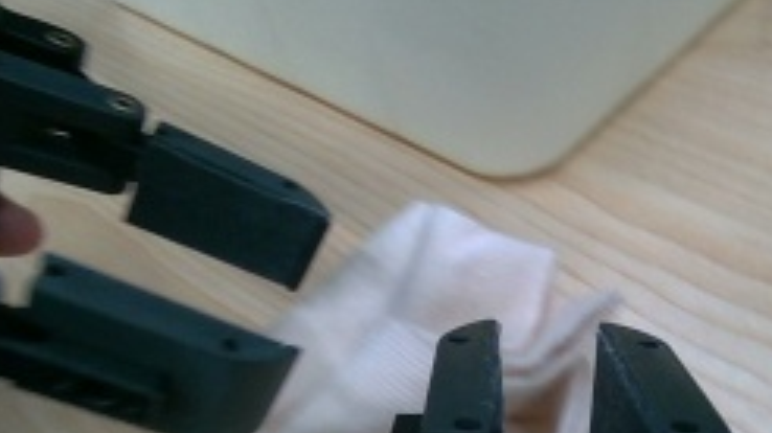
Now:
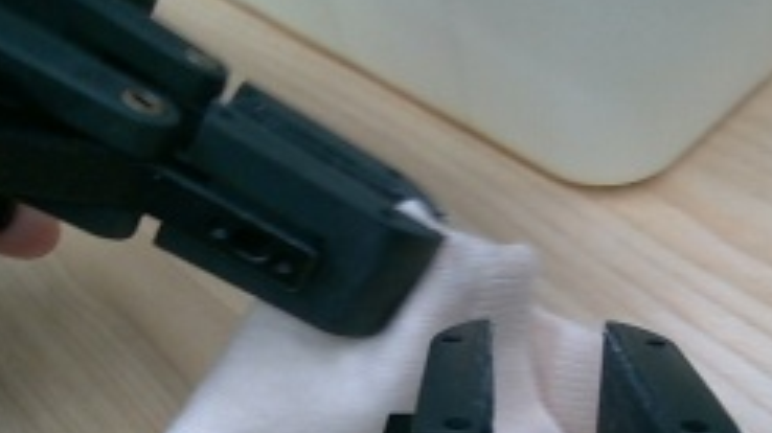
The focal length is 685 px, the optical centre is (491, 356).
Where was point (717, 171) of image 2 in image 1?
[605, 159]
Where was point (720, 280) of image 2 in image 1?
[604, 245]
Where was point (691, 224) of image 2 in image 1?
[583, 203]
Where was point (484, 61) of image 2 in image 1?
[404, 81]
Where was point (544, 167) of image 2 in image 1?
[462, 165]
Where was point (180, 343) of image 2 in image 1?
hidden
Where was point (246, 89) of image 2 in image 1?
moved
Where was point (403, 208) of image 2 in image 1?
moved
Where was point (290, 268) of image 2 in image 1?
moved
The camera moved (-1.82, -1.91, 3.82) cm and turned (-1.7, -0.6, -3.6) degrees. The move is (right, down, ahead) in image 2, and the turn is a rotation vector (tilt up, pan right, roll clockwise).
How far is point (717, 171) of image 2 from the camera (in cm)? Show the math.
In image 1: (605, 159)
Lens distortion: small
With the camera's turn undone = (605, 159) rotated by (1.7, 0.6, 3.6) degrees = (626, 144)
Disparity in x = 626 − 717 = -91 px
Pixels from centre = 626 − 491 = 135 px
Depth = (focal length × move right − pixels from centre × move ahead) / disparity = (685 × (-1.82) − 135 × 3.82) / (-91) = (-1246.7 − 515.7) / (-91) = -1762.4 / (-91) = 19.4 cm
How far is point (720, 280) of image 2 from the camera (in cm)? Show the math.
In image 1: (604, 245)
Lens distortion: small
With the camera's turn undone = (604, 245) rotated by (1.7, 0.6, 3.6) degrees = (619, 231)
Disparity in x = 619 − 720 = -101 px
Pixels from centre = 619 − 491 = 128 px
Depth = (focal length × move right − pixels from centre × move ahead) / disparity = (685 × (-1.82) − 128 × 3.82) / (-101) = (-1246.7 − 488.96) / (-101) = -1735.66 / (-101) = 17.2 cm
